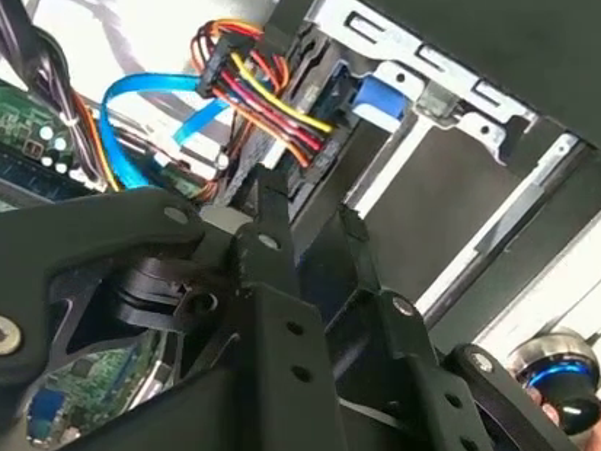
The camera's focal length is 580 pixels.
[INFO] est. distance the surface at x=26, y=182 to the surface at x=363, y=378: 29cm
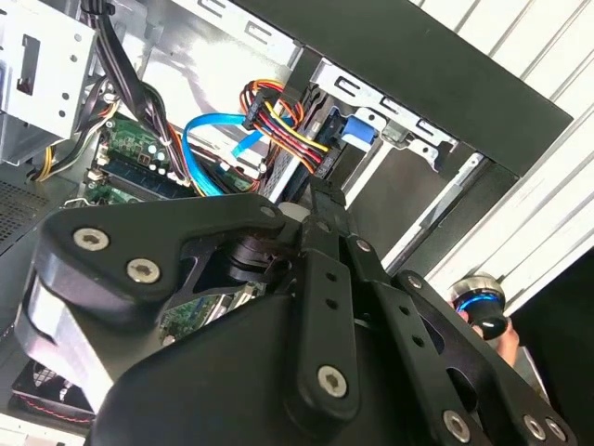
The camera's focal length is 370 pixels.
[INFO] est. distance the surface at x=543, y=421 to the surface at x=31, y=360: 42cm
